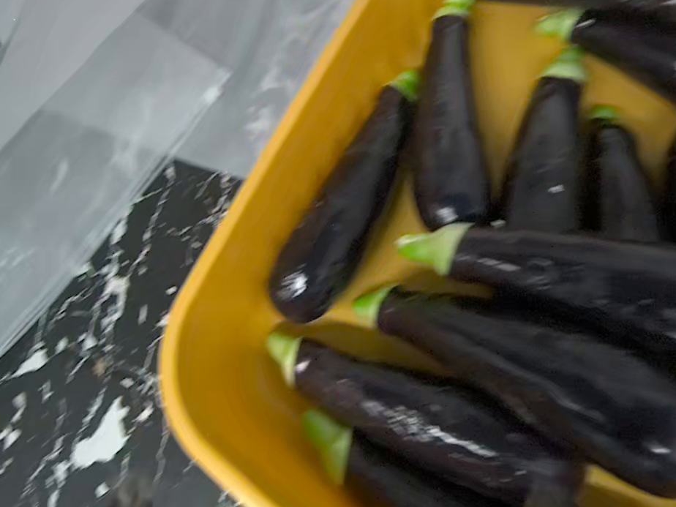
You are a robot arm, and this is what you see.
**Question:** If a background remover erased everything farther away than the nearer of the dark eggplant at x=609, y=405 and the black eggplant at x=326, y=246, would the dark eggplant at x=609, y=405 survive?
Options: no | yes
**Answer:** yes

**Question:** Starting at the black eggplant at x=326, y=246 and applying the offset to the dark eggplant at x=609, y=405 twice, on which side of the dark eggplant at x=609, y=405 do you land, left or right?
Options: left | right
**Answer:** right

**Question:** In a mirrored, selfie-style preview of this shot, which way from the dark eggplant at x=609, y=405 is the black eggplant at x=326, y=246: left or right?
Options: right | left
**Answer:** right

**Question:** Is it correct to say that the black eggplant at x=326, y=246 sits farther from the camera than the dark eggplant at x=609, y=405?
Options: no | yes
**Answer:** yes

